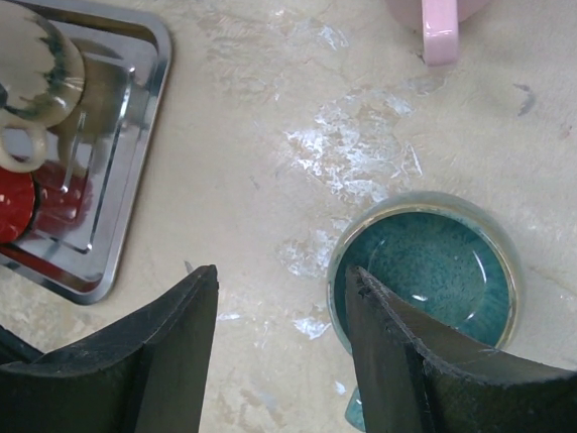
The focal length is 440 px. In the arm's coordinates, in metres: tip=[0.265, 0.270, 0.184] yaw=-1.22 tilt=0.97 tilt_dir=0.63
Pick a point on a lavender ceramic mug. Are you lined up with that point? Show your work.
Lavender ceramic mug: pixel (433, 0)
Where the gripper would land if lowered straight down: (370, 282)
Offset right in the picture ≈ 0.052 m
Offset up in the picture ≈ 0.131 m
Picture right, in the arm's axes = (cos(yaw), sin(yaw)) = (cos(-1.22), sin(-1.22)) = (0.344, -0.939)
Picture up, in the arm's axes = (-sin(yaw), cos(yaw)) = (0.939, 0.344)
Move = offset right × picture right + offset up × picture up = 0.052 × (0.344, -0.939) + 0.131 × (0.939, 0.344) = (0.141, -0.004) m
Target = tip + move = (0.265, 0.270) + (0.141, -0.004) = (0.406, 0.266) m
Length of the move = √(0.141² + (-0.004)²) = 0.141 m
Lined up (within 0.02 m)? 0.141 ≥ 0.02, so no
